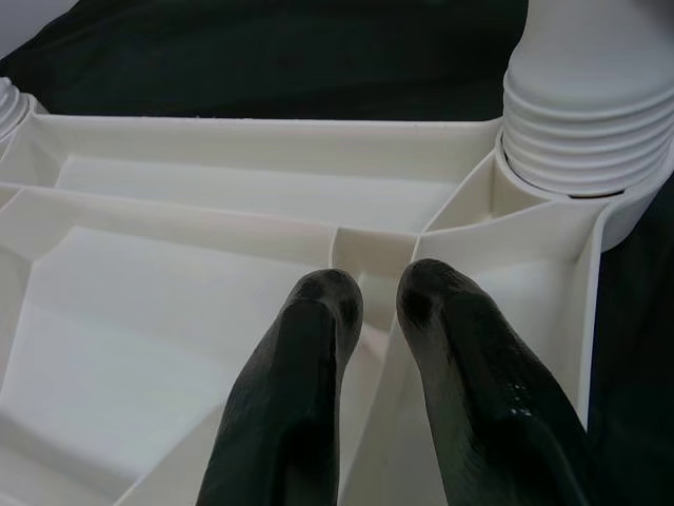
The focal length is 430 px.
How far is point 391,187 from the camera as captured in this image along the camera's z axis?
0.192 m

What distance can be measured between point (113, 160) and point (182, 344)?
0.500 ft

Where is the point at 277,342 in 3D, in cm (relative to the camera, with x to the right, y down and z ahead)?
(-1.0, 1.4, 6.8)

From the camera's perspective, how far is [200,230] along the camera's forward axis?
0.630 feet

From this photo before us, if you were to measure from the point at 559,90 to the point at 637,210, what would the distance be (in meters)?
0.049

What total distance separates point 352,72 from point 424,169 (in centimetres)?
12.8

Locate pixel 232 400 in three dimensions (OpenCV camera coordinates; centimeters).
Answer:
(-1.7, 2.3, 6.6)

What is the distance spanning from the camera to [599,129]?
0.118 metres

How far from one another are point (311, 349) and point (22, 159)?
27.8cm

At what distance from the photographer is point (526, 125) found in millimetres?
128

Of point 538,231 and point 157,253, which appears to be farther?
point 157,253

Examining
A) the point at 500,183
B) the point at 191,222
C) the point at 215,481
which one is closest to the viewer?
the point at 215,481

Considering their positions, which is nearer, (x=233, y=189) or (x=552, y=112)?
(x=552, y=112)

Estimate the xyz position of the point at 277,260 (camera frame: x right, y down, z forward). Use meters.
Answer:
(-0.026, 0.004, 0.183)

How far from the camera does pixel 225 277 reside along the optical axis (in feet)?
0.616

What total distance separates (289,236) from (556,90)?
0.104 meters

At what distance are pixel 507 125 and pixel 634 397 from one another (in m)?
0.093

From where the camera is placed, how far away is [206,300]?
0.185 meters

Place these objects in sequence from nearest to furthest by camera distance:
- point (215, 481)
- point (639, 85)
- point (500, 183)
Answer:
point (215, 481)
point (639, 85)
point (500, 183)

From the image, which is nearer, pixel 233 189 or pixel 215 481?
pixel 215 481

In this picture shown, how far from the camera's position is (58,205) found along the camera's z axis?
23.3cm

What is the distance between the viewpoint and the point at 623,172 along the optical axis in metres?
0.122

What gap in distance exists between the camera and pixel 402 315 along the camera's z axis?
99mm
